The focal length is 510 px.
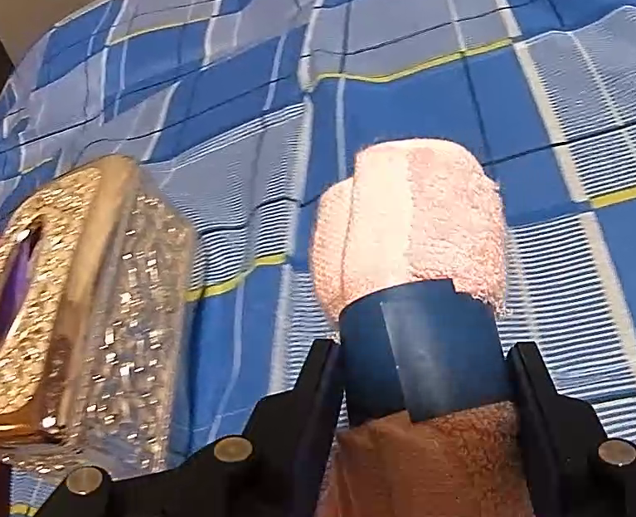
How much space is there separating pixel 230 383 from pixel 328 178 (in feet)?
0.464

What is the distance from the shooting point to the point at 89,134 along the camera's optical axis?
0.534 metres

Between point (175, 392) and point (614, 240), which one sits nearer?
point (614, 240)

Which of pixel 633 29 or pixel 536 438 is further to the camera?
pixel 633 29

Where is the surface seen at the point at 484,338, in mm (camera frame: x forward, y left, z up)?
(104, -35, -17)

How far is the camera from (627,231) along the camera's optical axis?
0.701 feet

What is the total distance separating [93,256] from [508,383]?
0.694 ft

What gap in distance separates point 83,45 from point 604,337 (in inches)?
31.48

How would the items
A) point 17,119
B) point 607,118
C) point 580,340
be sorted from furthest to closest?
1. point 17,119
2. point 607,118
3. point 580,340

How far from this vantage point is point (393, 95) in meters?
0.348

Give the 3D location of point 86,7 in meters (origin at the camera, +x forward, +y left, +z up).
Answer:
(0.757, 0.431, 0.421)

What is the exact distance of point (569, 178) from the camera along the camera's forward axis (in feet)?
0.808

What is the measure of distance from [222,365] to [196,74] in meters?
0.346

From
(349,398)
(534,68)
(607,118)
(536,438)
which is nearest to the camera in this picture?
(536,438)

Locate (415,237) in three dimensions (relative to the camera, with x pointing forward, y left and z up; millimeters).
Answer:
(114, -22, 5)

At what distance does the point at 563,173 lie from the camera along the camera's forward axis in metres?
0.250

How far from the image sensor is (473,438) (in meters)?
0.090

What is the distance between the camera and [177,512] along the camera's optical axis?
6.9cm

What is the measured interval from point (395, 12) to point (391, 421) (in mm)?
402

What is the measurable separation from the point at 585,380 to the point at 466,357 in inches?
4.85

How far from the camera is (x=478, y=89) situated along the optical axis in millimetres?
314

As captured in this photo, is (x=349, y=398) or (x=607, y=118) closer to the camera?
(x=349, y=398)

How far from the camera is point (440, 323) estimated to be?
10.5 cm
